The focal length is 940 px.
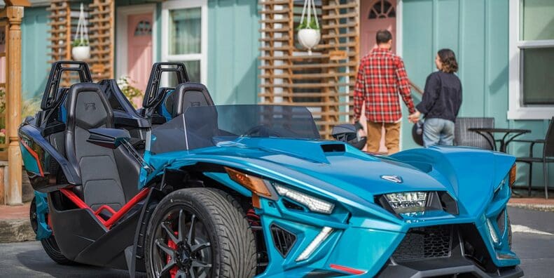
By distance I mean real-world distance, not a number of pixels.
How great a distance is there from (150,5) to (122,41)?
1.08 meters

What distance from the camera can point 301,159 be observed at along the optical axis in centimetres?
496

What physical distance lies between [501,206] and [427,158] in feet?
1.94

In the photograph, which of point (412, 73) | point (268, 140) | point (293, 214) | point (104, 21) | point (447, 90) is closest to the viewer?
point (293, 214)

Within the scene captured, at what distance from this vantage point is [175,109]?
6797mm

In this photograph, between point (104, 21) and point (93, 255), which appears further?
point (104, 21)

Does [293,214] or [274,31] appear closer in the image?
[293,214]

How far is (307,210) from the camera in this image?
14.7 feet

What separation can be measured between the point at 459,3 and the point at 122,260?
8.64 metres

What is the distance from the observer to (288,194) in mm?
4527

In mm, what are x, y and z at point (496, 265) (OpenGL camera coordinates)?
(1124, -643, -4812)

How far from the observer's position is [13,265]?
7.15 m

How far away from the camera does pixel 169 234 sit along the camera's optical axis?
5.02 metres

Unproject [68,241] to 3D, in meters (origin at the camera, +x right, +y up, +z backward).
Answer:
(-1.38, -0.67, -6.21)

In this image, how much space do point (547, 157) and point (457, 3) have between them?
2488 mm

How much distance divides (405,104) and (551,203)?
8.05 feet

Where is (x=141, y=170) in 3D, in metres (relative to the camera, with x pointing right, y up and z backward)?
(-0.81, -0.19, -5.63)

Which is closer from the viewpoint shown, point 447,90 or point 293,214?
point 293,214

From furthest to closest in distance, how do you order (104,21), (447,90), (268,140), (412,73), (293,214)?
(104,21), (412,73), (447,90), (268,140), (293,214)

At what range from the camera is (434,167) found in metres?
5.25

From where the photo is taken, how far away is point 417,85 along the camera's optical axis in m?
13.5

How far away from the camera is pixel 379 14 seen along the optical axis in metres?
14.3

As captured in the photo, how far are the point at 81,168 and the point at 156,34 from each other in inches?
394
